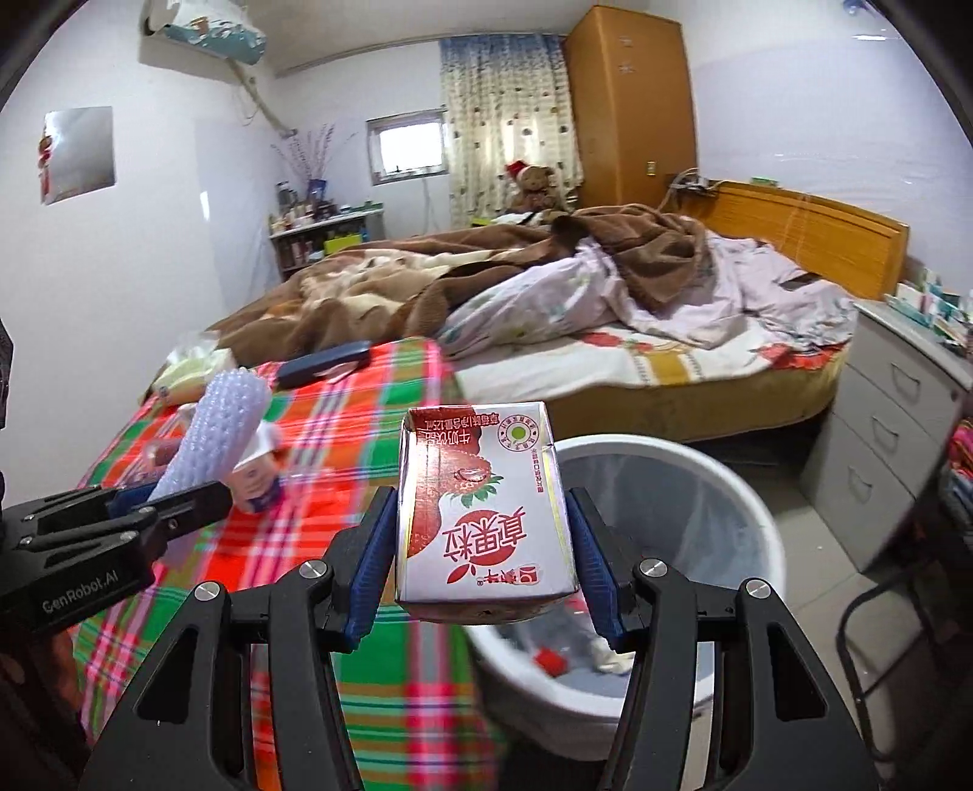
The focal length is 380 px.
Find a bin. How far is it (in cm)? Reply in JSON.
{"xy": [700, 463], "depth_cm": 27.6}
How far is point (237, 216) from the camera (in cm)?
166.2
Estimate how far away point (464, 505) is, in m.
0.107
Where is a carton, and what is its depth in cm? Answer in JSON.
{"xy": [484, 518], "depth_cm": 10.3}
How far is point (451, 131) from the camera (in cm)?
208.7
